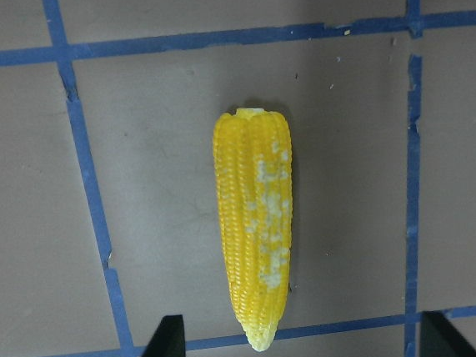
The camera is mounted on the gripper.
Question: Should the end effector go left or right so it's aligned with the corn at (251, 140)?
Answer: left

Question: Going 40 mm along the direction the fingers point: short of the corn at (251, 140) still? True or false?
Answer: true

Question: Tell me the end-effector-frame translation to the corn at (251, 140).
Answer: 24 mm left, then 75 mm up, then 83 mm forward

